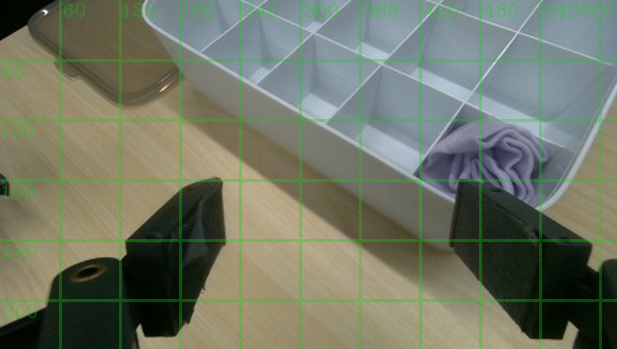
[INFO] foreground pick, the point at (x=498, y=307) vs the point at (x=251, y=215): point at (x=498, y=307)
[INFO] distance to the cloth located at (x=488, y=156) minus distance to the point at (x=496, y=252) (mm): 96
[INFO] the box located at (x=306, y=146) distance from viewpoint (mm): 211
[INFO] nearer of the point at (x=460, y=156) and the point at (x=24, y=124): point at (x=460, y=156)
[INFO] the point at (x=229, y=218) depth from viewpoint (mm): 236
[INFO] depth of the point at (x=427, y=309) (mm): 194
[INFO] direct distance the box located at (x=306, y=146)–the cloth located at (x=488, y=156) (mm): 108
